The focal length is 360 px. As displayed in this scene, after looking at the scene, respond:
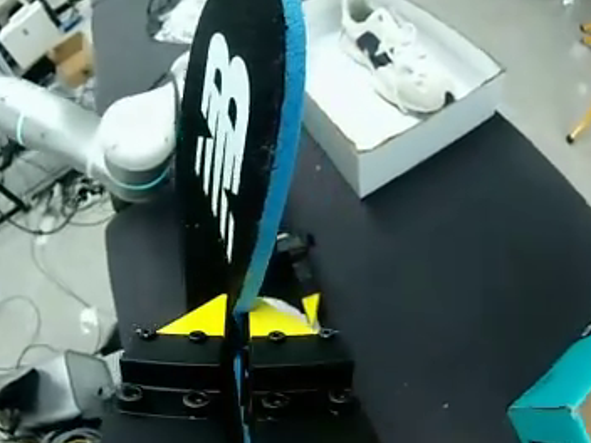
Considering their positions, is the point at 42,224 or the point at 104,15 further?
the point at 42,224

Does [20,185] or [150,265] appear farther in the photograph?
[20,185]

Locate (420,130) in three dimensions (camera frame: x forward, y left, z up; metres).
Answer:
(0.438, -0.167, 0.114)

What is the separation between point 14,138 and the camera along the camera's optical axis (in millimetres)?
415

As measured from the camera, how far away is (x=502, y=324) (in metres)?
0.385

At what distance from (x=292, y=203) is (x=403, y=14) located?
41.1 cm

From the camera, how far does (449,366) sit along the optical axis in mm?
379

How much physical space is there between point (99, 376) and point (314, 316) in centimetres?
100.5

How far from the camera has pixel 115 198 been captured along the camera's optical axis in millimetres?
594

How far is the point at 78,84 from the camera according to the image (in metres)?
2.094

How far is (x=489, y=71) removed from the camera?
18.14 inches

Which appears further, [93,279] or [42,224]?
[42,224]

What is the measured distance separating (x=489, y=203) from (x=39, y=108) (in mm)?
675

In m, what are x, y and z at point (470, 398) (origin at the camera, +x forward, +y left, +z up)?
(0.354, -0.217, -0.218)

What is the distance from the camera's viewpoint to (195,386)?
0.079 meters

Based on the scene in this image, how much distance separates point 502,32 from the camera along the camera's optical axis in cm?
167.4

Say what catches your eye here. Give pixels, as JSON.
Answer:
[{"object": "insole", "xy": [234, 128]}]

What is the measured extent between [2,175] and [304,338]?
7.043ft
